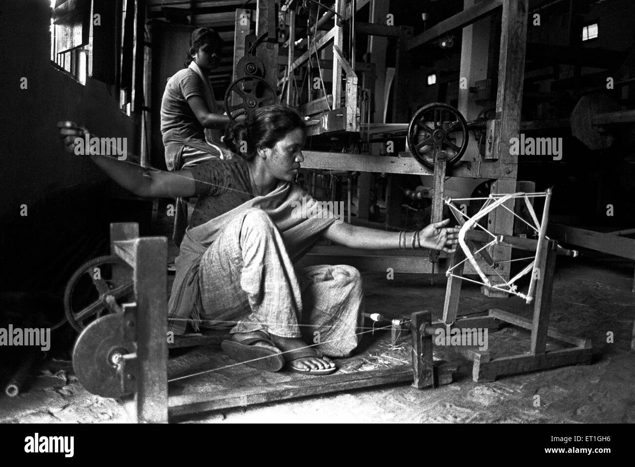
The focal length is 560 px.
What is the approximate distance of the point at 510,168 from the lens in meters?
3.59

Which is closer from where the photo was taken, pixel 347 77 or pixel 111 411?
pixel 111 411

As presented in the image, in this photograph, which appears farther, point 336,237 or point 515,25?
point 515,25

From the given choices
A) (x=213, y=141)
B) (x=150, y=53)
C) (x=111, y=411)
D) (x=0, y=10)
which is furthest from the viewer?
(x=150, y=53)

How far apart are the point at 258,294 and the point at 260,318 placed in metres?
0.13

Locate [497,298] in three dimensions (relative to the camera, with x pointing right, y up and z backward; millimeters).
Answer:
(1198, -434, -3699)

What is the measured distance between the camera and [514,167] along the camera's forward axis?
360 cm

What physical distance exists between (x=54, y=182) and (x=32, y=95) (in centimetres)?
66

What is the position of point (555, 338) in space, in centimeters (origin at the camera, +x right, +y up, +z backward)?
(115, -51, -270)

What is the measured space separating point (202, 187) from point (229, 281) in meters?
0.42

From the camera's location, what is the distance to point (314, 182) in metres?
8.77

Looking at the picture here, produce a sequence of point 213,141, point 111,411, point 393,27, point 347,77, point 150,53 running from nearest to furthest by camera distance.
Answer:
point 111,411 → point 347,77 → point 213,141 → point 393,27 → point 150,53

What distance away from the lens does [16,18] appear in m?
2.66

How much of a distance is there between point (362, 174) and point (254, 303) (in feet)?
18.0

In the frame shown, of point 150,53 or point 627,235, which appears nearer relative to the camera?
point 627,235

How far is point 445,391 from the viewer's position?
2.12 meters

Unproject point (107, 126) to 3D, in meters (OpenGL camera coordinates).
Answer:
(-2.14, 1.09, -5.67)

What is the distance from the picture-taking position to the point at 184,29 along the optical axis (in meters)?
9.24

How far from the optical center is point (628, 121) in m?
4.60

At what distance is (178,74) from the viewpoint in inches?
142

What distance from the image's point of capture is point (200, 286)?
2.36 meters

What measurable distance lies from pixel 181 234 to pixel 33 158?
4.00 feet
